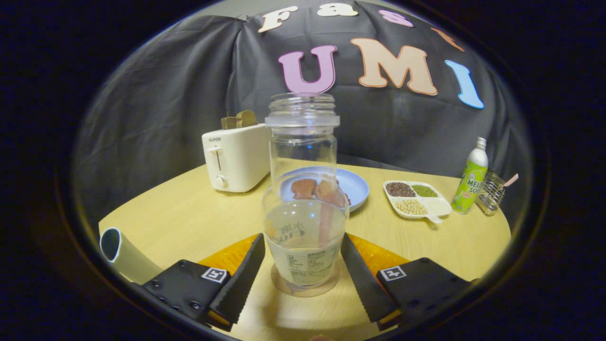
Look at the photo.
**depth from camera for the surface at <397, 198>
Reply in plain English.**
The surface at <397, 198> appears at a camera distance of 29.1cm.

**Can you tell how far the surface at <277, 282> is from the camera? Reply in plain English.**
The surface at <277, 282> sits 14.2cm from the camera.

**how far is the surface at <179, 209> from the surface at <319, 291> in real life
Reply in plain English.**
The surface at <319, 291> and the surface at <179, 209> are 38.2cm apart.

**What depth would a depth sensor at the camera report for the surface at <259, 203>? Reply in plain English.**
Measured from the camera, the surface at <259, 203> is 31.5cm away.

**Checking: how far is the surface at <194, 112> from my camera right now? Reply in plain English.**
The z-distance from the camera to the surface at <194, 112> is 61.9cm.

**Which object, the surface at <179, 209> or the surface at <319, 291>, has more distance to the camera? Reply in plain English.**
Seen from the camera, of the surface at <179, 209> and the surface at <319, 291> the further one is the surface at <179, 209>.

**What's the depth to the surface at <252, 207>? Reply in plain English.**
The depth of the surface at <252, 207> is 30.2cm.

